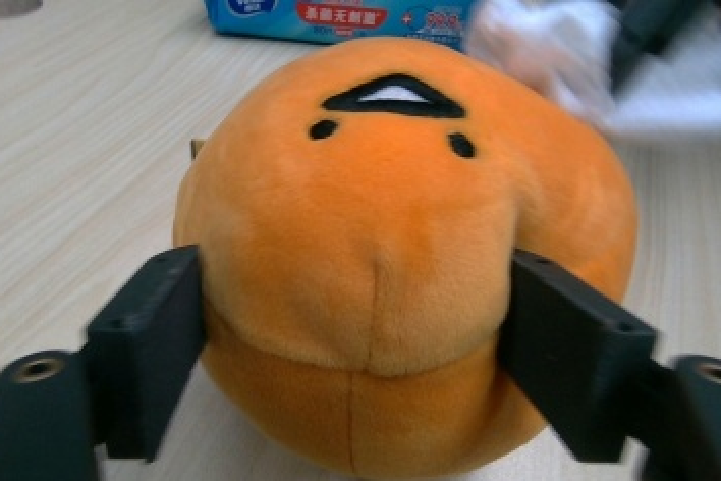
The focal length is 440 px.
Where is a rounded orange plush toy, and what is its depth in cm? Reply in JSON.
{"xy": [390, 168], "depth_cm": 7.7}
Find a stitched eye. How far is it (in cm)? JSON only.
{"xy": [463, 147], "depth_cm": 8.3}
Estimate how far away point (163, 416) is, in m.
0.074
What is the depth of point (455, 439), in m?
0.083
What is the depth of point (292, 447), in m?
0.088
